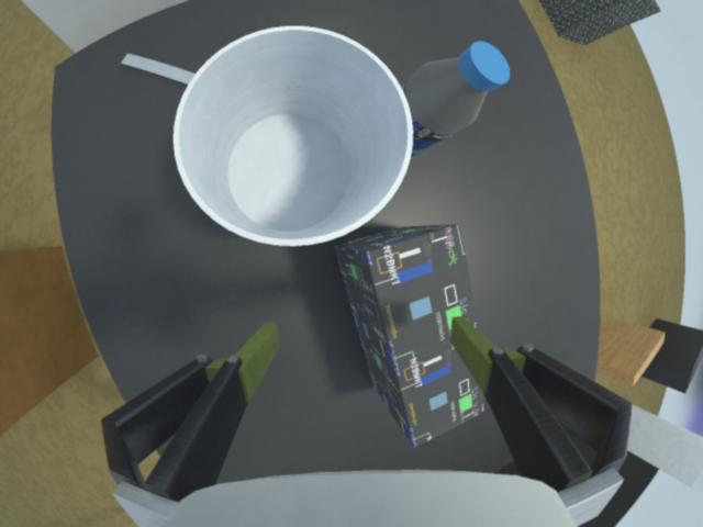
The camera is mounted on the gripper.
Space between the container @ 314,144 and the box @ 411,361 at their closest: 1.8 centimetres
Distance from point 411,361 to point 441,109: 17.3 centimetres
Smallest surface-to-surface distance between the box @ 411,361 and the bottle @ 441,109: 6.8 centimetres
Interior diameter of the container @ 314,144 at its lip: 12.9 centimetres
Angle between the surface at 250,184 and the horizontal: 0 degrees
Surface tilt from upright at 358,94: 1 degree
